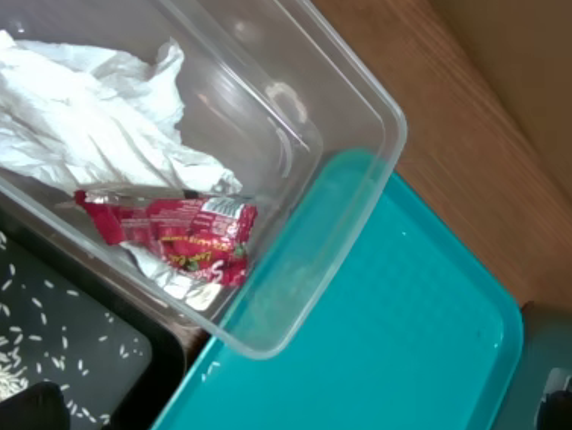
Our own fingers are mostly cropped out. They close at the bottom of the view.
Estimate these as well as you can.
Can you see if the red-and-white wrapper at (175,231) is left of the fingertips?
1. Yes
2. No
1
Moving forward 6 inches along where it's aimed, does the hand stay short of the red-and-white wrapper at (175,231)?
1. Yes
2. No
1
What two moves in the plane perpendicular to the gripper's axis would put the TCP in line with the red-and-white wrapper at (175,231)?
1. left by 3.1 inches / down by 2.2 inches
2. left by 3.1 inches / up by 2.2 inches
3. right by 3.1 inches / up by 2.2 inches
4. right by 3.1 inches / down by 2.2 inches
1
